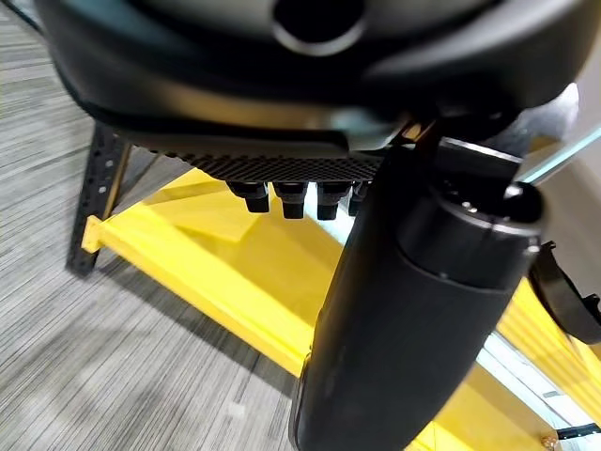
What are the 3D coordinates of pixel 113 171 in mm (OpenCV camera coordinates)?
(-304, -99, 435)

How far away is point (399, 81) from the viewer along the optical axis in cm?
4.6

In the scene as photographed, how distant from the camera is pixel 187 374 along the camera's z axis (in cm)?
62.1

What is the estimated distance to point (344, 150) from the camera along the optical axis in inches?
2.50

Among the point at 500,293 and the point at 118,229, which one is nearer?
the point at 500,293

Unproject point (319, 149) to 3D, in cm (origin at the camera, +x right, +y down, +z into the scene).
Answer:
(0.2, -1.9, 6.3)

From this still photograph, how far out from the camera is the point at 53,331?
52.3 centimetres

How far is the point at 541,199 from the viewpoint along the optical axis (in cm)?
6.0

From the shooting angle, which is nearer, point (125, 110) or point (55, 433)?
point (125, 110)

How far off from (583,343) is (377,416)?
61.3cm

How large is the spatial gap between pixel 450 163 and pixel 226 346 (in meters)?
0.751

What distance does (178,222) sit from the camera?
0.591 meters

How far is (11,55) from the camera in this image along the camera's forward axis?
30.88 inches

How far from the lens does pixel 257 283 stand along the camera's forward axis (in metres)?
0.631

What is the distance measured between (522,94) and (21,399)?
27.68 inches

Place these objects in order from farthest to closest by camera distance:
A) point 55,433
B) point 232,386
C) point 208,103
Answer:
point 232,386
point 55,433
point 208,103

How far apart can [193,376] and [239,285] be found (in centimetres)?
23.2

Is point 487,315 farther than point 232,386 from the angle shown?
No

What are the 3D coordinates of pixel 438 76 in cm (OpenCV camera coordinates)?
(2.0, -2.5, 4.5)

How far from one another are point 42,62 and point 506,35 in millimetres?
1257

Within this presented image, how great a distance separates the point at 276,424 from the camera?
2.231ft

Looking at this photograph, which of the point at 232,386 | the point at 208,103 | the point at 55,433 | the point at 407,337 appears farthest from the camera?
the point at 232,386

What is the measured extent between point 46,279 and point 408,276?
73.9 centimetres
